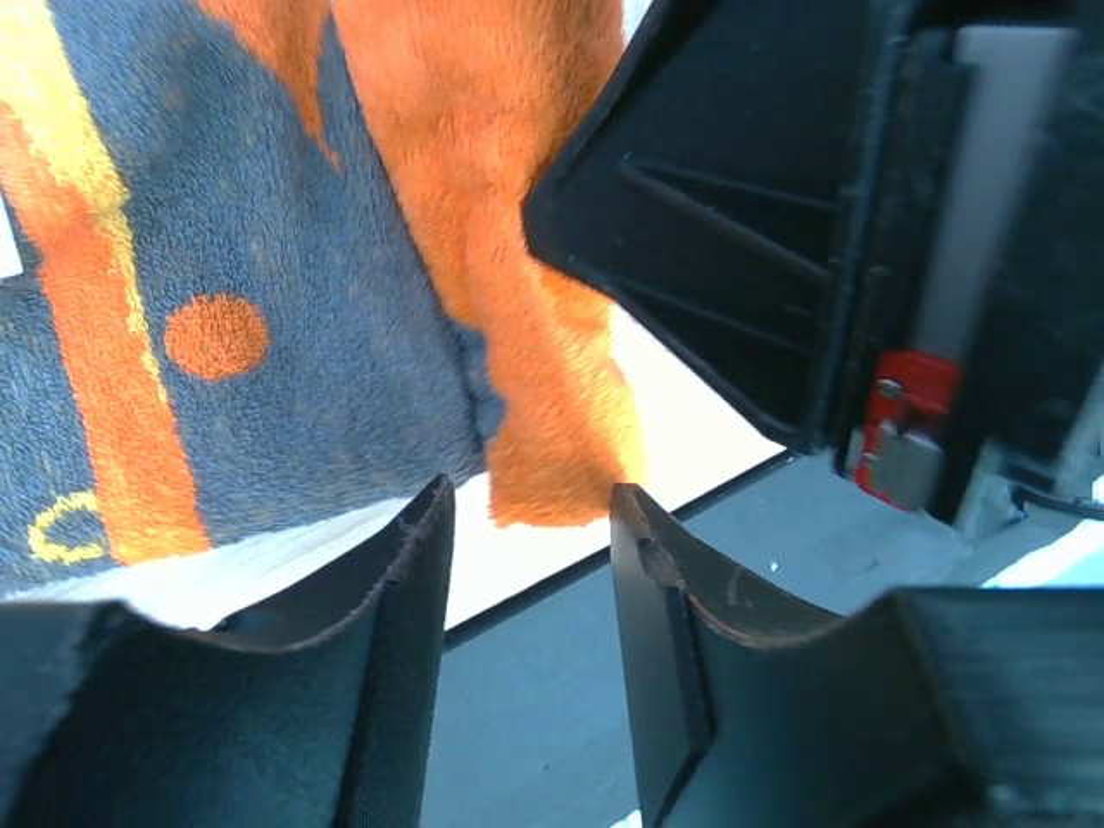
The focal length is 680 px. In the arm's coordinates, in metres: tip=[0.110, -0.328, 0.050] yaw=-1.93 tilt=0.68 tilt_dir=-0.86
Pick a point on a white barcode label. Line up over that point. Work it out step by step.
White barcode label: at (9, 254)
Spot straight below the gripper: (538, 500)
Error right in the picture ≈ -0.093 m
Error up in the picture ≈ 0.053 m
Picture right, in the arm's axes = (cos(yaw), sin(yaw)) = (cos(-1.93), sin(-1.93)) = (-0.352, -0.936)
Picture up, in the arm's axes = (-sin(yaw), cos(yaw)) = (0.936, -0.352)
Move = error right × picture right + error up × picture up = -0.093 × (-0.352, -0.936) + 0.053 × (0.936, -0.352) = (0.082, 0.068) m
Goal = tip + move = (0.110, -0.328) + (0.082, 0.068) = (0.192, -0.260) m
Length of the move = √(0.082² + 0.068²) = 0.107 m
Already lined up (within 0.02 m)? 0.107 ≥ 0.02, so no
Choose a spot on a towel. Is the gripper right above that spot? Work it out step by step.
Towel: at (282, 314)
Spot straight below the gripper: (538, 500)
Error right in the picture ≈ -0.048 m
Error up in the picture ≈ 0.040 m
Picture right, in the arm's axes = (cos(yaw), sin(yaw)) = (cos(-1.93), sin(-1.93)) = (-0.352, -0.936)
Picture up, in the arm's axes = (-sin(yaw), cos(yaw)) = (0.936, -0.352)
Move = error right × picture right + error up × picture up = -0.048 × (-0.352, -0.936) + 0.040 × (0.936, -0.352) = (0.054, 0.031) m
Goal = tip + move = (0.110, -0.328) + (0.054, 0.031) = (0.164, -0.297) m
Length of the move = √(0.054² + 0.031²) = 0.062 m
Lined up (within 0.02 m)? 0.062 ≥ 0.02, so no
